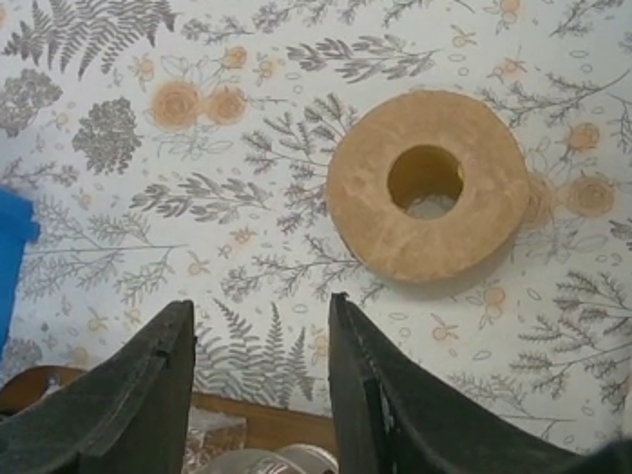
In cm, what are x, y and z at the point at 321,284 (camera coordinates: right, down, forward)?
(0.3, 3.3, 49.1)

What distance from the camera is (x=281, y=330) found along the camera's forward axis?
49.1cm

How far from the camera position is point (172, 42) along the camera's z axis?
1.795 feet

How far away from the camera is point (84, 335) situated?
20.46 inches

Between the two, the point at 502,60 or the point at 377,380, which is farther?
the point at 502,60

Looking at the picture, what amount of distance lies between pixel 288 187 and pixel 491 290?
155 millimetres

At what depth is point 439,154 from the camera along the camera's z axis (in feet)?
1.274

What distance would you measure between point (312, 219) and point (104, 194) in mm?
165

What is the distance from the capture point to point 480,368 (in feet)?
1.513

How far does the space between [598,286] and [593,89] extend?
13.0cm

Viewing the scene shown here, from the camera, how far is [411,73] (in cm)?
50.4

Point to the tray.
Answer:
(254, 422)

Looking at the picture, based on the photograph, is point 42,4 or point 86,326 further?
point 42,4

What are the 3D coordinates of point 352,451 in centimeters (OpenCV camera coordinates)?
(0.5, 3.3, 11.0)

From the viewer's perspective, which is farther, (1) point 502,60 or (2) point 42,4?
(2) point 42,4

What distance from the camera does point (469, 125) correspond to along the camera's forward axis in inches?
14.95

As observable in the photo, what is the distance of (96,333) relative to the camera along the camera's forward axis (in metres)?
0.518

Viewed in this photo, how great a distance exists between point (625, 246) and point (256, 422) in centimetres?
25.7
